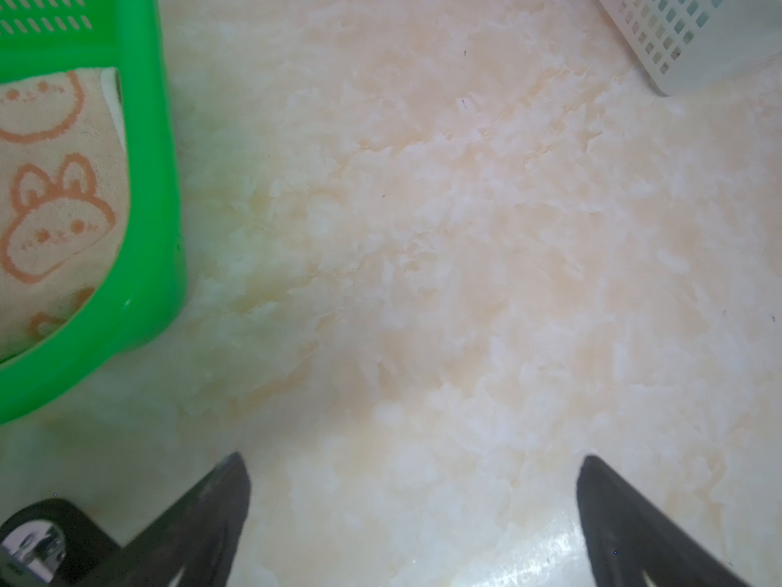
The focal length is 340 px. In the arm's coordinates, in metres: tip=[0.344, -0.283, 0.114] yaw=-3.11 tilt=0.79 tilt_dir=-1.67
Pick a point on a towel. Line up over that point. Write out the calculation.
Towel: at (28, 142)
Spot straight below the gripper: (381, 439)
Gap right in the picture ~ -0.185 m
Gap up in the picture ~ 0.138 m
Picture right, in the arm's axes = (cos(yaw), sin(yaw)) = (cos(-3.11), sin(-3.11)) = (-1.000, -0.032)
Picture up, in the arm's axes = (-sin(yaw), cos(yaw)) = (0.032, -1.000)
Move = gap right * picture right + gap up * picture up = -0.185 * (-1.000, -0.032) + 0.138 * (0.032, -1.000) = (0.189, -0.132) m
New position = tip + move = (0.344, -0.283) + (0.189, -0.132) = (0.533, -0.415) m
Distance to move = sqrt(0.189**2 + (-0.132)**2) = 0.231 m
Already lined up (within 0.02 m)? 0.231 >= 0.02, so no
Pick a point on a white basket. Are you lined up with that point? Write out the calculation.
White basket: at (704, 25)
Spot straight below the gripper: (381, 439)
Gap right in the picture ~ 0.213 m
Gap up in the picture ~ 0.244 m
Picture right, in the arm's axes = (cos(yaw), sin(yaw)) = (cos(-3.11), sin(-3.11)) = (-1.000, -0.032)
Picture up, in the arm's axes = (-sin(yaw), cos(yaw)) = (0.032, -1.000)
Move = gap right * picture right + gap up * picture up = 0.213 * (-1.000, -0.032) + 0.244 * (0.032, -1.000) = (-0.205, -0.251) m
New position = tip + move = (0.344, -0.283) + (-0.205, -0.251) = (0.139, -0.534) m
Distance to move = sqrt((-0.205)**2 + (-0.251)**2) = 0.324 m
Lined up (within 0.02 m)? 0.324 >= 0.02, so no
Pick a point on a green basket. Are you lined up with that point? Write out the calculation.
Green basket: at (15, 25)
Spot straight below the gripper: (381, 439)
Gap right in the picture ~ -0.231 m
Gap up in the picture ~ 0.226 m
Picture right, in the arm's axes = (cos(yaw), sin(yaw)) = (cos(-3.11), sin(-3.11)) = (-1.000, -0.032)
Picture up, in the arm's axes = (-sin(yaw), cos(yaw)) = (0.032, -1.000)
Move = gap right * picture right + gap up * picture up = -0.231 * (-1.000, -0.032) + 0.226 * (0.032, -1.000) = (0.238, -0.219) m
New position = tip + move = (0.344, -0.283) + (0.238, -0.219) = (0.582, -0.502) m
Distance to move = sqrt(0.238**2 + (-0.219)**2) = 0.323 m
Lined up (within 0.02 m)? 0.323 >= 0.02, so no
